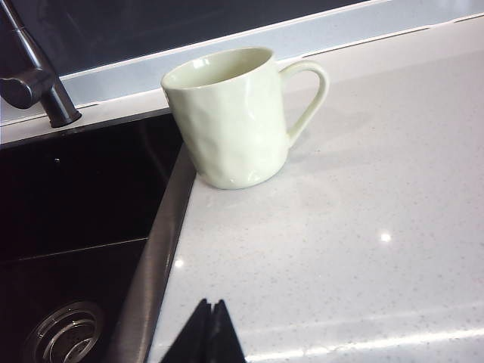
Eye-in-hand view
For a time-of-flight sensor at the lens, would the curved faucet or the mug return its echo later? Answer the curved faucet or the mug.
the curved faucet

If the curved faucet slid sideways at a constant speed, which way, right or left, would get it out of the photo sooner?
left

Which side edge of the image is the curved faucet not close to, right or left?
right

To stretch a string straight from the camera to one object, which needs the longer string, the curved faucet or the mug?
the curved faucet

